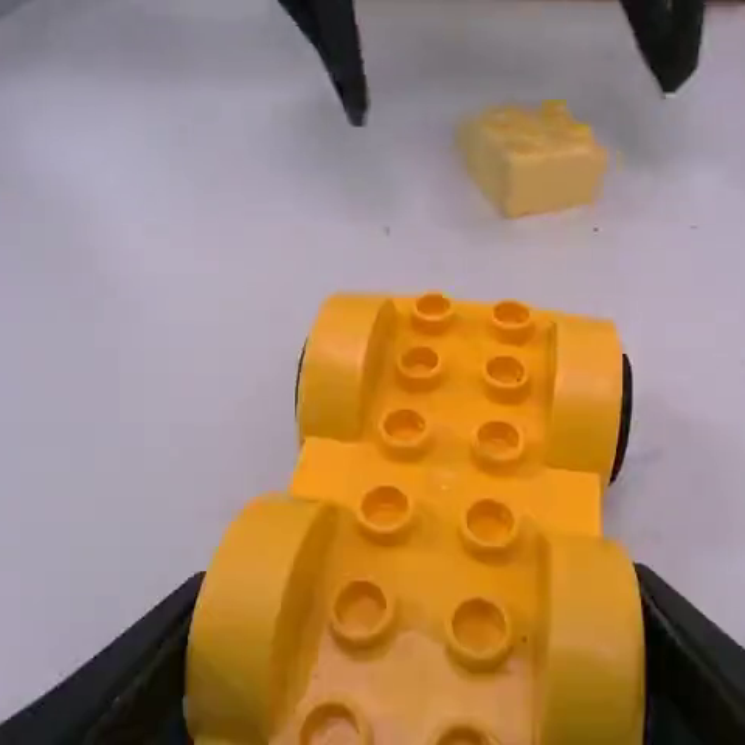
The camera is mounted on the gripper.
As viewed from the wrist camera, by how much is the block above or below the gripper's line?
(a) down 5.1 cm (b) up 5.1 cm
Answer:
b
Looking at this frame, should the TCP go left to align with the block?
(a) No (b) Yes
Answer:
a
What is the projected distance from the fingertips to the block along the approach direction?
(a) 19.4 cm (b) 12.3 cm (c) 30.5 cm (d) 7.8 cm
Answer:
b
